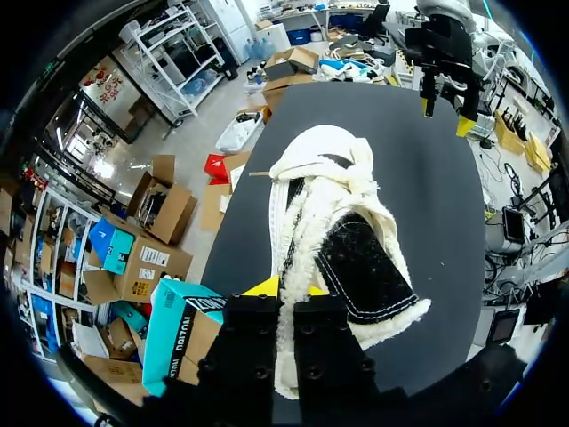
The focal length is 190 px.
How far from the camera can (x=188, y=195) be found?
129.0cm

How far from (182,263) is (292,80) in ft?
5.332

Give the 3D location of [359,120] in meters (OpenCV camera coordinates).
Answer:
(0.220, -0.266, 0.490)

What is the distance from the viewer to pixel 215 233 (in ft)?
4.693

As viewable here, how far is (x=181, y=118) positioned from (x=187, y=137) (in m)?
0.751

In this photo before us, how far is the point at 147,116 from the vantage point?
3044 mm

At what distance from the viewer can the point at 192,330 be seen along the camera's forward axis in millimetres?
371

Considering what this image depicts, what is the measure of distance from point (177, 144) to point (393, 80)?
2.931 meters

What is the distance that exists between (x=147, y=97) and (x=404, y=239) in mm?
3483

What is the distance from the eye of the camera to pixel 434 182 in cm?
34.9

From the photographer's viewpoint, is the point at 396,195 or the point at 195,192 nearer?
the point at 396,195

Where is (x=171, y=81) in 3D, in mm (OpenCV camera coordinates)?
(-1599, -1775, 1791)

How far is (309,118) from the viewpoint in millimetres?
550

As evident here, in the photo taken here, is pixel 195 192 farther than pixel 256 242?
Yes

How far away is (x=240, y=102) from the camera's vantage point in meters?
2.152

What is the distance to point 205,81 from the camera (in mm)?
2400

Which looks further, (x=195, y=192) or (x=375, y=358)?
(x=195, y=192)

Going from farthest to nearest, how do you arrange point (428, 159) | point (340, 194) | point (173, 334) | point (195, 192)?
point (195, 192), point (428, 159), point (173, 334), point (340, 194)

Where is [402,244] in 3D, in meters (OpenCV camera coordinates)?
(0.238, 0.072, 0.328)

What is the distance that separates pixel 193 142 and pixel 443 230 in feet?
8.372

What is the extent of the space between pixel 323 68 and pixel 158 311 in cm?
148.6

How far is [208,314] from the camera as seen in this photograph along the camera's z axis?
9.43 inches

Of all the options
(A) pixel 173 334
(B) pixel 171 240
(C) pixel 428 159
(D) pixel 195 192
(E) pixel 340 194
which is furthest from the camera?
(D) pixel 195 192
